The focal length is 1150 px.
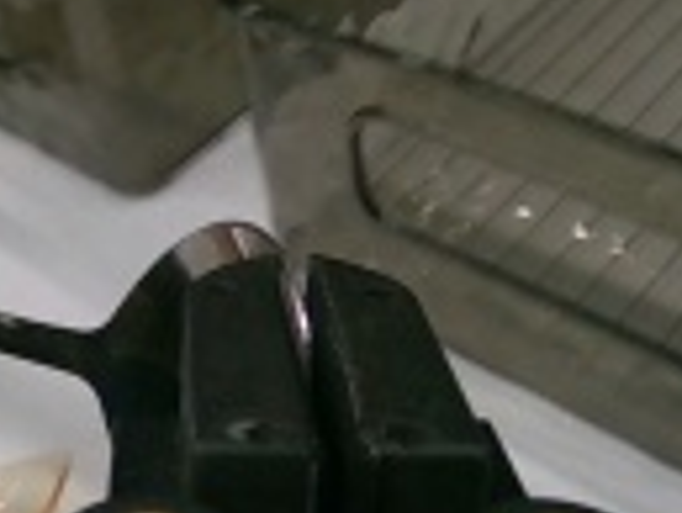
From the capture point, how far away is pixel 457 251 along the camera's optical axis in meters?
0.235

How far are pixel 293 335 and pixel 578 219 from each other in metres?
0.142

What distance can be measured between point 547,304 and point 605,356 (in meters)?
0.015

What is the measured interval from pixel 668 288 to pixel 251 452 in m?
0.159

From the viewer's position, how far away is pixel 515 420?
0.245 metres

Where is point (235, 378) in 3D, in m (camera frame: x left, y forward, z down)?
(0.008, 0.083, 0.009)

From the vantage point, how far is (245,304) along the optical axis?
0.094 metres

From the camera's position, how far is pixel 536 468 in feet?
0.778

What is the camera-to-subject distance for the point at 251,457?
0.074 metres

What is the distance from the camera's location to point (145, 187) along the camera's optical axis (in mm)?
304

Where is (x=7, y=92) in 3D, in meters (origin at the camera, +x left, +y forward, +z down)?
(0.093, 0.312, -0.046)

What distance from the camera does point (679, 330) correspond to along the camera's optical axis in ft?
0.722

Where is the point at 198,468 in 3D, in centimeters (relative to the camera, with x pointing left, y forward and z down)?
(0.9, 7.4, 1.4)

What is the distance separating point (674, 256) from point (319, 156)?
0.235ft

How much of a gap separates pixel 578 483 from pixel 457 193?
0.203 ft

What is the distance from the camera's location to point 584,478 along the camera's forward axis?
23.4cm

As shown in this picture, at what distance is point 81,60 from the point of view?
273 mm
